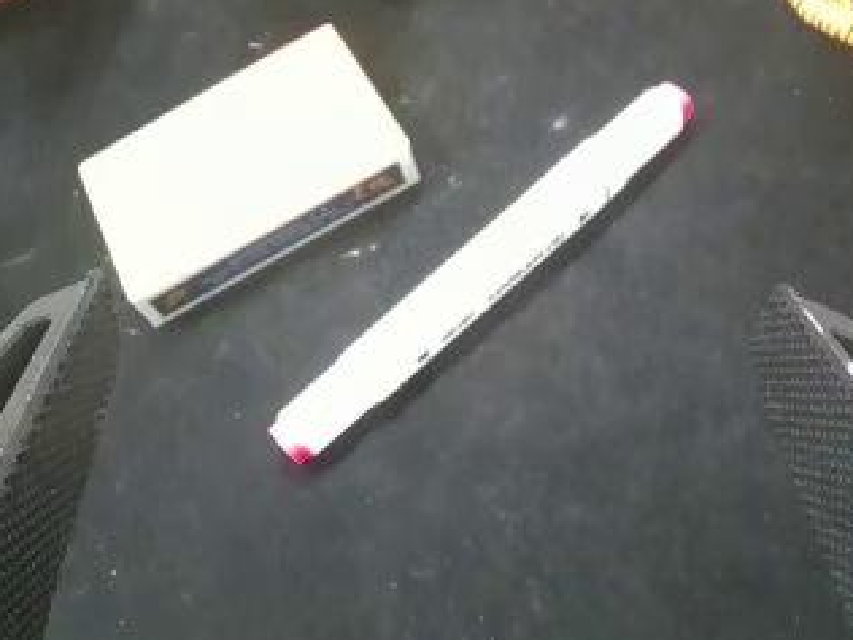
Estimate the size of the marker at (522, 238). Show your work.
True size ≈ 15.0 cm
Edge pixels: (282, 449), (686, 95)
Size in pixels = √((686 − 282)² + (449 − 95)²) = 537 px
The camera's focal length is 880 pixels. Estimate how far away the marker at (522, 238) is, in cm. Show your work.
Depth = focal length × true size ÷ size in pixels = 880 × 15.0 ÷ 537 = 24.6 cm
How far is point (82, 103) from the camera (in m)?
0.33
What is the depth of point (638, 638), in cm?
20.3
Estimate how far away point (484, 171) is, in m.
0.27
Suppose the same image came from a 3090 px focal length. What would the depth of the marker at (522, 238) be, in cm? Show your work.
Depth = focal length × true size ÷ size in pixels = 3090 × 15.0 ÷ 537 = 86.3 cm
